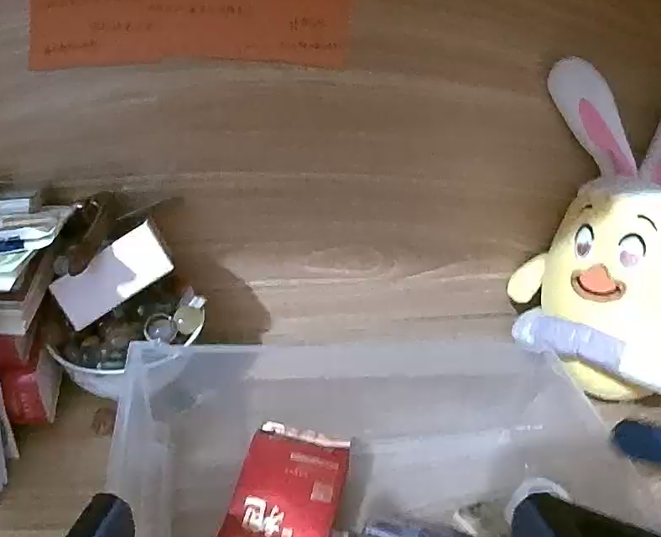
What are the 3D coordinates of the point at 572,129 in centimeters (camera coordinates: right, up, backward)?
(20.3, 12.5, -39.6)

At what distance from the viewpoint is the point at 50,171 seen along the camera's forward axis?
31.4cm

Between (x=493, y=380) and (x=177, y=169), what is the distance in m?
0.256

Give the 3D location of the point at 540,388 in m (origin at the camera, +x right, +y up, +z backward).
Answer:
(0.139, -0.075, -0.314)

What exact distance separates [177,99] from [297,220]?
127mm

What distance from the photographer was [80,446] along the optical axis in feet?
0.939

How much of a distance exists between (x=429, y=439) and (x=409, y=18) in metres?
0.294

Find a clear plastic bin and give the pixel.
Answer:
(156,437)

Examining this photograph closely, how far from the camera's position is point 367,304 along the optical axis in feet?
1.437

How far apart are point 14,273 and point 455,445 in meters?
0.289

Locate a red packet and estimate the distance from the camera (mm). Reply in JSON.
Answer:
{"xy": [268, 529], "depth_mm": 232}

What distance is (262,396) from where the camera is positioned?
29.1cm

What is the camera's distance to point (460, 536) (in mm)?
234

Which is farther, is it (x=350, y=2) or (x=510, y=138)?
(x=510, y=138)

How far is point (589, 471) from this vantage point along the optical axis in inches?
10.01

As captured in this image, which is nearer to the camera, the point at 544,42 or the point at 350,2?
the point at 350,2

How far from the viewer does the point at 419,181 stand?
0.398 m

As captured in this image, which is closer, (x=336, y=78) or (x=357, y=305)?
(x=336, y=78)

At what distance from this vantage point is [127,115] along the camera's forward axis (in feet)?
1.036
